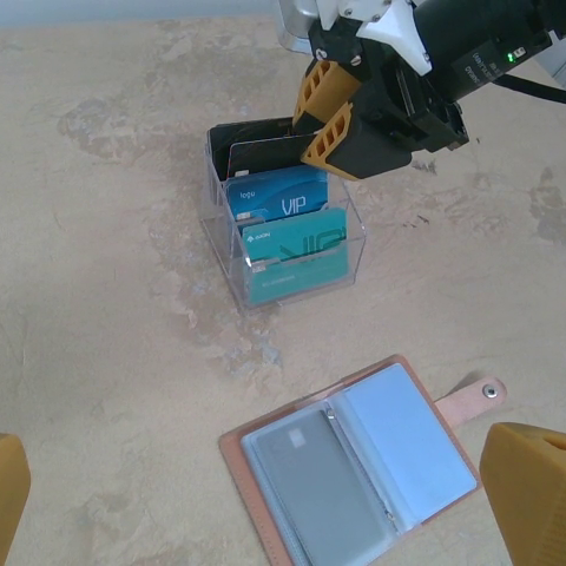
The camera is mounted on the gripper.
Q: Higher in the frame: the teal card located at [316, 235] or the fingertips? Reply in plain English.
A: The teal card located at [316, 235] is higher in the frame.
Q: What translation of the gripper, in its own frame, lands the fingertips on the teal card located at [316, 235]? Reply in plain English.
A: Shift 0.052 metres right, 0.052 metres down and 0.263 metres forward.
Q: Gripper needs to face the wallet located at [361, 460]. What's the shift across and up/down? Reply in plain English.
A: 0.075 metres right and 0.169 metres down, roughly.
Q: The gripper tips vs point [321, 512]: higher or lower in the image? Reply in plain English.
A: The gripper tips are higher in the image.
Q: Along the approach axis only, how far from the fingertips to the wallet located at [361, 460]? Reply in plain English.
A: 0.152 metres or so.
